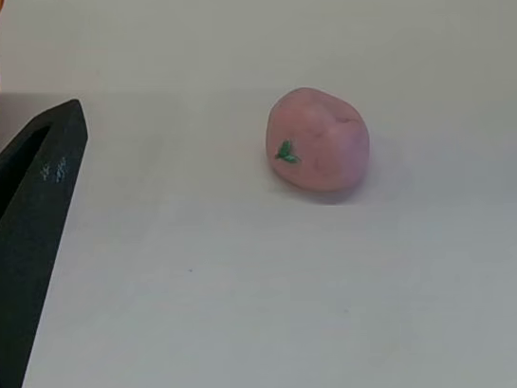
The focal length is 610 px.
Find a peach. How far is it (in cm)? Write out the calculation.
Pixel: (316, 140)
Edges: (266, 132), (369, 150)
Span in pixels = √((369 - 266)² + (150 - 132)²) = 105 px
Actual span ≈ 5.6 cm
Distance from the camera = focal length × actual span / span in pixels = 610 × 5.6 / 105 = 32.5 cm
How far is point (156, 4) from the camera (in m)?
0.503
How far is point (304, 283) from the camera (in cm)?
29.4
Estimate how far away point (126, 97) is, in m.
0.411
